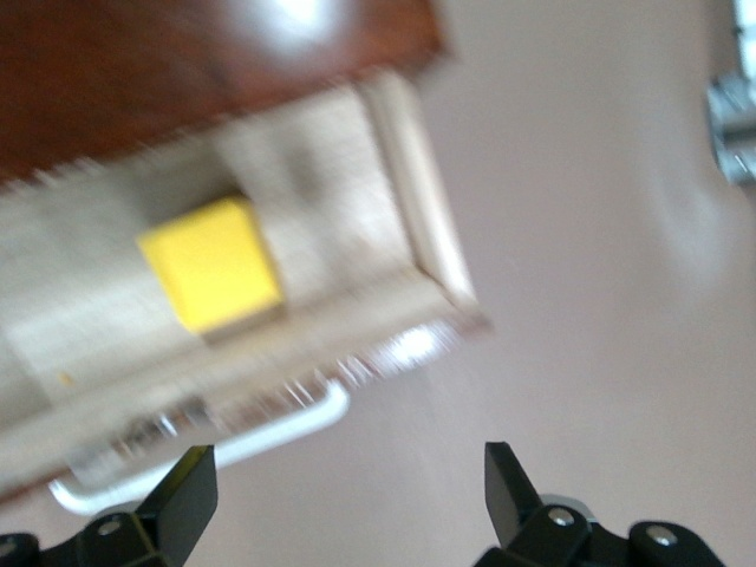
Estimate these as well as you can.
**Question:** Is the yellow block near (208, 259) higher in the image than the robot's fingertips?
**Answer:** yes

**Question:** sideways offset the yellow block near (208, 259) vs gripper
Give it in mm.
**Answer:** left: 71 mm

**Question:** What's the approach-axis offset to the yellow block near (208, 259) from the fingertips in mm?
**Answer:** 63 mm

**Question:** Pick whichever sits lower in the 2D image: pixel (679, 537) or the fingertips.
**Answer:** pixel (679, 537)

